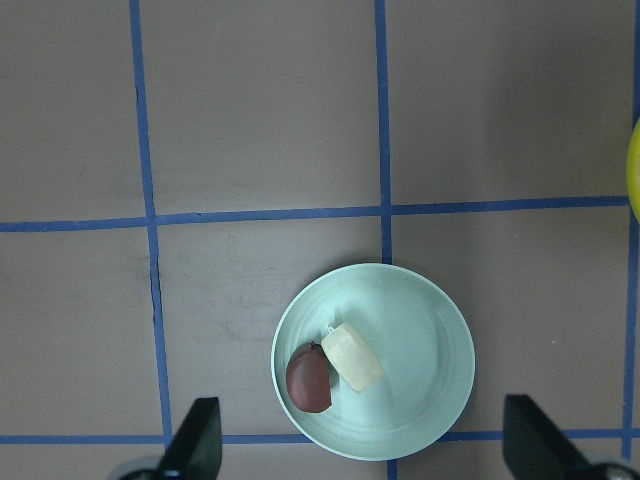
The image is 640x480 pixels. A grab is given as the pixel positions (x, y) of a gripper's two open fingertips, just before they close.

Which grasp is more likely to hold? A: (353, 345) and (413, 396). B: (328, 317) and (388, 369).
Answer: B

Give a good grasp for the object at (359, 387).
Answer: [[332, 312], [375, 386]]

